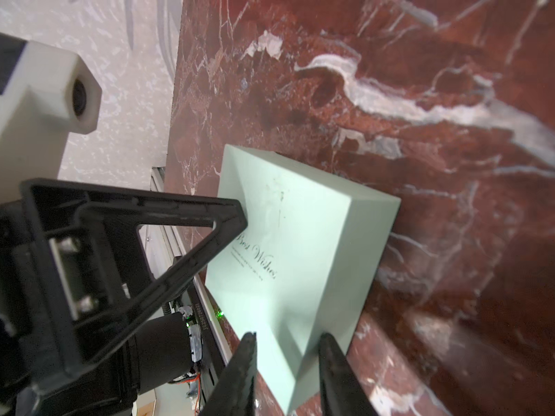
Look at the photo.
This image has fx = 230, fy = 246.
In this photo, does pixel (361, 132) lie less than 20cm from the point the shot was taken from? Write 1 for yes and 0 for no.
1
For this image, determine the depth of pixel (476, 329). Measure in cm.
7.6
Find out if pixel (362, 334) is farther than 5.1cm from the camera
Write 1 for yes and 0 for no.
1
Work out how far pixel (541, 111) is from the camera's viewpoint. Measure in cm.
6.3
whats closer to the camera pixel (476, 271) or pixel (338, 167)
pixel (476, 271)
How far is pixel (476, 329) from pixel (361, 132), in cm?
8.3
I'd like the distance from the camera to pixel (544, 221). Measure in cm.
6.4
